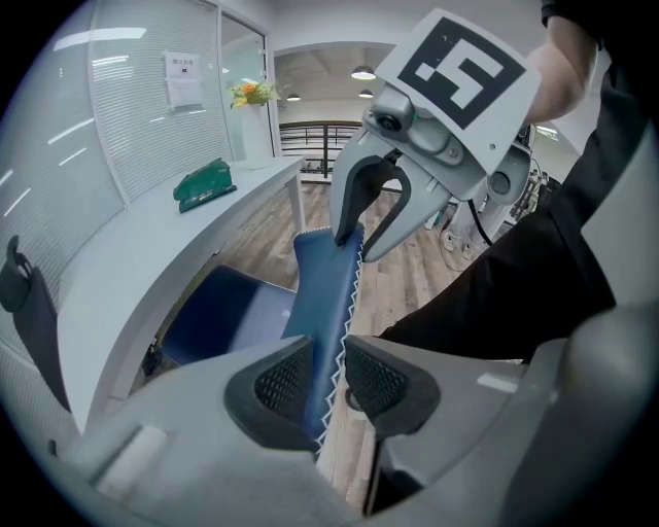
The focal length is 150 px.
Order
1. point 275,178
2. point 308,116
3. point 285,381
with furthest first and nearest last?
point 308,116 > point 275,178 > point 285,381

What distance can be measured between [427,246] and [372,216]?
0.71m

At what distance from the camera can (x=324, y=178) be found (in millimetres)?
2480

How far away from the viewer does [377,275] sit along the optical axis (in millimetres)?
1146

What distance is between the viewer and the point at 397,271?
1171 mm

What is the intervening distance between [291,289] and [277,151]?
7.492ft

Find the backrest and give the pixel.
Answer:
(324, 299)

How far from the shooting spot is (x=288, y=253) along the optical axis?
131.3 cm

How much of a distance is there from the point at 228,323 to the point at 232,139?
5.971ft

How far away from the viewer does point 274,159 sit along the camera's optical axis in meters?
0.64

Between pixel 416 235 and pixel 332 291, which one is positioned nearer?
pixel 332 291

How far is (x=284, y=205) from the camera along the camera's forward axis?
1.96 meters

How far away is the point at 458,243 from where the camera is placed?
1335 mm

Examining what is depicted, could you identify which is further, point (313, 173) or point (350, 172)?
point (313, 173)

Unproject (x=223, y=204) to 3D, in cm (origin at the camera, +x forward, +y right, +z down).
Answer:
(31.0, -24.4, -13.2)

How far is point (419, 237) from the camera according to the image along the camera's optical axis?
1487 millimetres

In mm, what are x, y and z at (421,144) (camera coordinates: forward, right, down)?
(81, 63, -79)

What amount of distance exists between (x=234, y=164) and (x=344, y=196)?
833mm
